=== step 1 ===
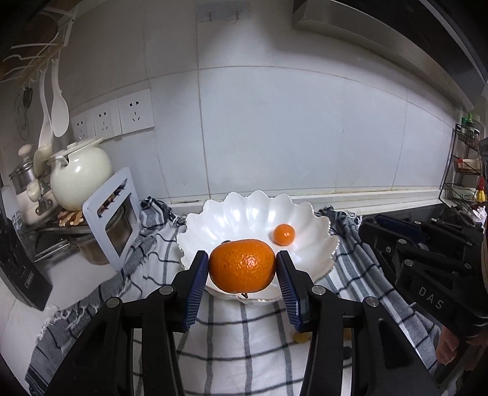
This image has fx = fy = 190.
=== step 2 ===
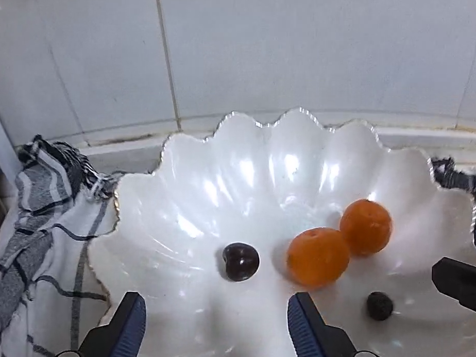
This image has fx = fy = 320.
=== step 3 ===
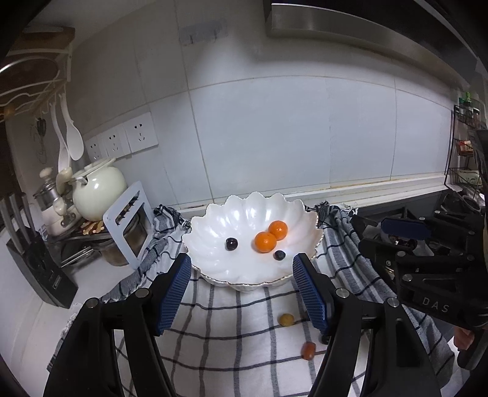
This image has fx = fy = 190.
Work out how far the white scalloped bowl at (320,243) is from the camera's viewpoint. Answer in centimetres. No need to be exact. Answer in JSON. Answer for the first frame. {"estimate_cm": 33}
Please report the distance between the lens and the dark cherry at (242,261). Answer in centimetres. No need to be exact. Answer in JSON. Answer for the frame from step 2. {"estimate_cm": 23}
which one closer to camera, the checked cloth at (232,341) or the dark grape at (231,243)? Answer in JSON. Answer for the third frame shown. {"estimate": "checked cloth"}
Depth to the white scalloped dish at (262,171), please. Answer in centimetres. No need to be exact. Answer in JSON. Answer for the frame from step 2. {"estimate_cm": 29}
